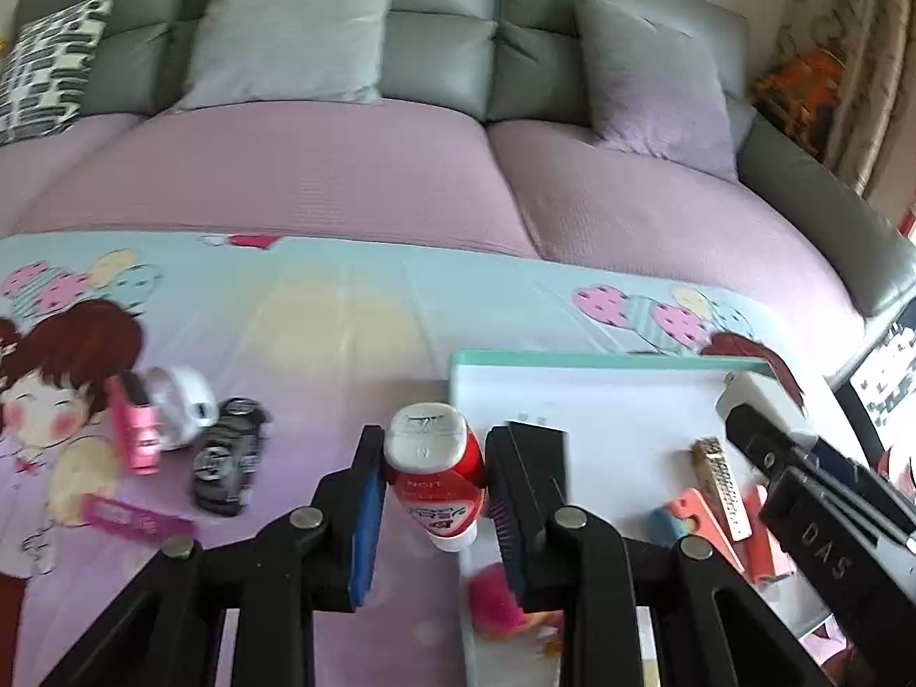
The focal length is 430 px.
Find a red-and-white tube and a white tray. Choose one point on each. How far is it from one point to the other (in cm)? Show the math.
Red-and-white tube: at (432, 477), depth: about 9.9 cm
White tray: at (607, 400), depth: about 28.4 cm
Difference across the image: about 12.7 cm
Depth difference = 28.4 - 9.9 = 18.5 cm
Total distance = sqrt(difference across the image^2 + depth difference^2) = sqrt(12.7^2 + 18.5^2) = 22.4 cm
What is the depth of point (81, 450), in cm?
20.1
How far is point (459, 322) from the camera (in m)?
0.326
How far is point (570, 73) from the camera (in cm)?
76.7
